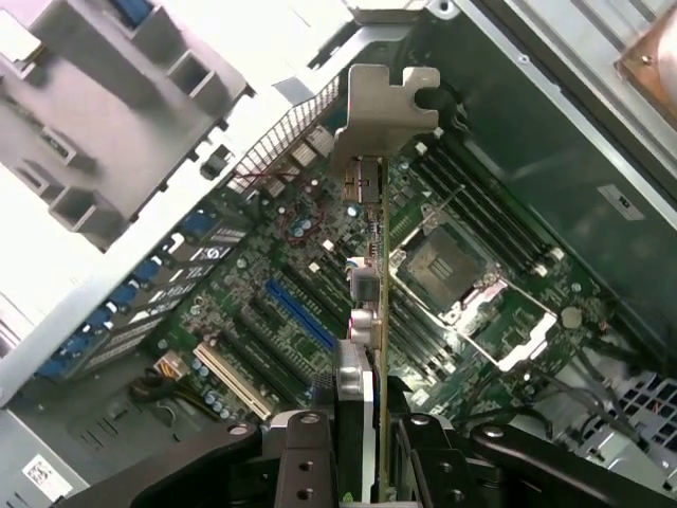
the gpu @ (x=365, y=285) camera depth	147 millimeters.
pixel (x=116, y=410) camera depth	286 millimeters.
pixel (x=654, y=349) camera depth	383 millimeters.
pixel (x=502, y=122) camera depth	292 millimeters.
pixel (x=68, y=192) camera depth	340 millimeters.
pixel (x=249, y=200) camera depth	342 millimeters.
